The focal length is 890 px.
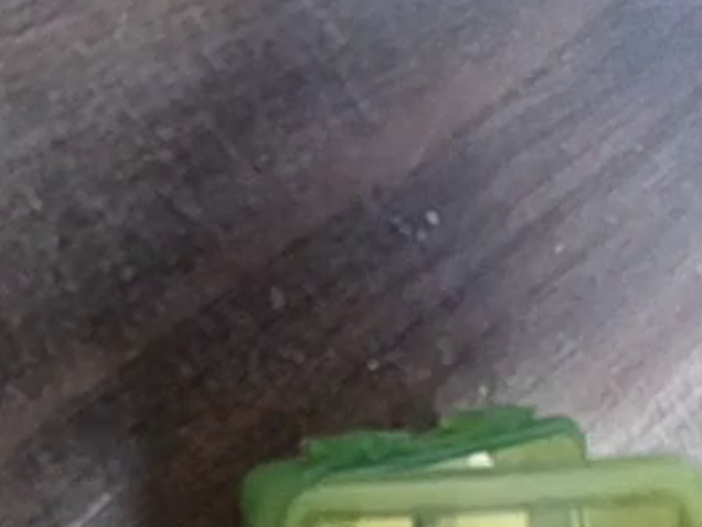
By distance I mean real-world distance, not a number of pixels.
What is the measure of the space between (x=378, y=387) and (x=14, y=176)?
53 millimetres

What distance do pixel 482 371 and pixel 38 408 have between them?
6.1cm

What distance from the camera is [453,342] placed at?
12.2cm

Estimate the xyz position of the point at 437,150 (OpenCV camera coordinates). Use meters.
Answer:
(0.012, -0.016, 0.124)

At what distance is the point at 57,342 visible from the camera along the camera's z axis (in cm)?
9.6

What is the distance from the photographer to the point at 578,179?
13.6 centimetres

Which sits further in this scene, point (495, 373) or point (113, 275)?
point (495, 373)

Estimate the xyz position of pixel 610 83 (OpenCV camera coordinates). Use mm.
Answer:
(43, -30, 143)

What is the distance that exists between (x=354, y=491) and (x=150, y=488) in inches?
1.09

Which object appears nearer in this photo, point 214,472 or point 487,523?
point 487,523

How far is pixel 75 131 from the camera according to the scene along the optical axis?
100mm

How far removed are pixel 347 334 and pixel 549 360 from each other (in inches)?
1.34

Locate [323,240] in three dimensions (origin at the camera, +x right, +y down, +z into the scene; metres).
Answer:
(-0.004, -0.003, 0.114)

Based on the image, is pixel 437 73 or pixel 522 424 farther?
pixel 437 73

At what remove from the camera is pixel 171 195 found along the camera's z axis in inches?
4.12

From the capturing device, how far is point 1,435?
9.1 cm

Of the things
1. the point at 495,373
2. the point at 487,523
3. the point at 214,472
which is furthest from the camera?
the point at 495,373

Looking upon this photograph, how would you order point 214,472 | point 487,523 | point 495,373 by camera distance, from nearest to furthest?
point 487,523 < point 214,472 < point 495,373

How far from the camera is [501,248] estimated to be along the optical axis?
0.418 feet

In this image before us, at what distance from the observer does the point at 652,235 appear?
0.471 ft

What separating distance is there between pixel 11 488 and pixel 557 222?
86mm

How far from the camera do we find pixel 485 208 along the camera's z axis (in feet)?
0.416

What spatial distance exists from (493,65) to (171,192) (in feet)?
0.177
